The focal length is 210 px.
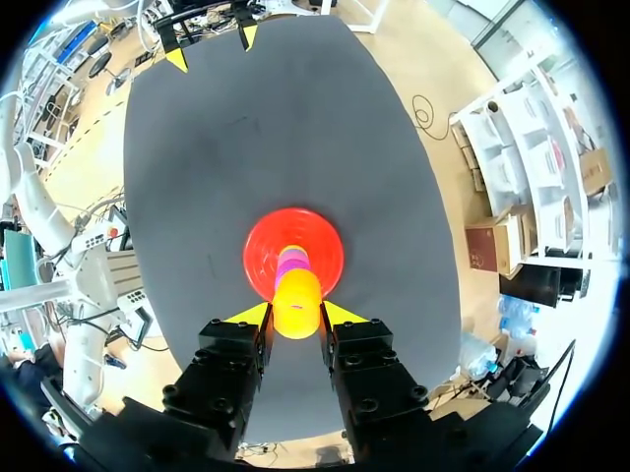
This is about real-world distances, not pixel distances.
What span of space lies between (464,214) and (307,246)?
1353mm

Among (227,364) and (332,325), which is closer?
(227,364)

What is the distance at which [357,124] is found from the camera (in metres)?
0.37

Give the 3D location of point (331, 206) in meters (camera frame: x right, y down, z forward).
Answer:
(0.049, -0.041, 0.367)

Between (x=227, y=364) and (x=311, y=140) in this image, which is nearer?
(x=227, y=364)

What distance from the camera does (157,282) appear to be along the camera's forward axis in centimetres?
35.4

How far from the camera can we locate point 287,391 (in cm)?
36.2

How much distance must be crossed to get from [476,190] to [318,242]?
1.51 m

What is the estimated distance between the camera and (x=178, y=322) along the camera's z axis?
35.5 centimetres

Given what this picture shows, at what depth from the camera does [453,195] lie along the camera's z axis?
1.12 meters

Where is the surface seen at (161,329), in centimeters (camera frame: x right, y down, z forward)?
(-32.2, 22.8, 35.2)

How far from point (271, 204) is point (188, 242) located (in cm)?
17.8

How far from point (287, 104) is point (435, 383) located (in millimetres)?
791

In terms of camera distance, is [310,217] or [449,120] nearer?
[310,217]

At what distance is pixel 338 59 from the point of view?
36.9 centimetres

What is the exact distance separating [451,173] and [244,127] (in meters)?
1.36

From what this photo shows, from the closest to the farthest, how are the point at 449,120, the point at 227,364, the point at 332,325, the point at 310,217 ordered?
the point at 227,364, the point at 332,325, the point at 310,217, the point at 449,120

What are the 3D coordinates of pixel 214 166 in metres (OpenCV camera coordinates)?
(-0.171, -0.122, 0.361)

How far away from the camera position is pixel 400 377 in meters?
0.06

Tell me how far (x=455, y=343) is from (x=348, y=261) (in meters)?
0.40

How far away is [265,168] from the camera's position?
364mm

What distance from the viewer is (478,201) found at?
1127 millimetres

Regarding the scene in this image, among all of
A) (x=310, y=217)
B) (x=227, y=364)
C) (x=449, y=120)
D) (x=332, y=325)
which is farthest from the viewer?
(x=449, y=120)
